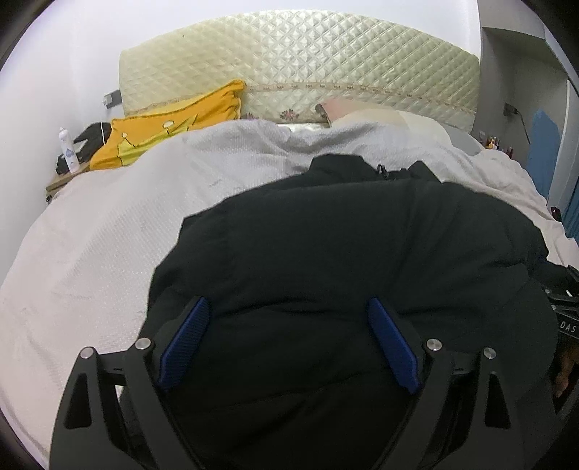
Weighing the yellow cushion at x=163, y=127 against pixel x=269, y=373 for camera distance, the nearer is pixel x=269, y=373.
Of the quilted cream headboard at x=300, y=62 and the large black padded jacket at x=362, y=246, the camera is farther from the quilted cream headboard.
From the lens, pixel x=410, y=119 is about 52.9 centimetres away.
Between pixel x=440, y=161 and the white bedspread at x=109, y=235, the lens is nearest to the white bedspread at x=109, y=235.
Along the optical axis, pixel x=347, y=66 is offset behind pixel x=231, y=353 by 52.4 centimetres.
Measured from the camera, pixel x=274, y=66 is 62.9 centimetres away.
